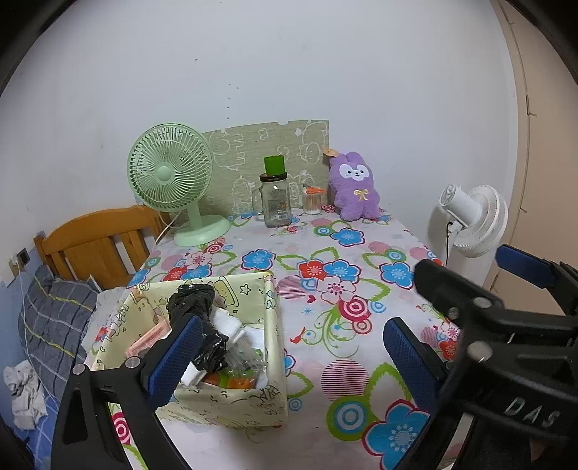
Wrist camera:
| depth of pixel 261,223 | 63.3 centimeters |
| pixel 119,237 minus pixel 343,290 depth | 31.5 centimeters |
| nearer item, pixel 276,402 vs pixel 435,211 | Pixel 276,402 |
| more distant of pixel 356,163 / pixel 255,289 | Pixel 356,163 |
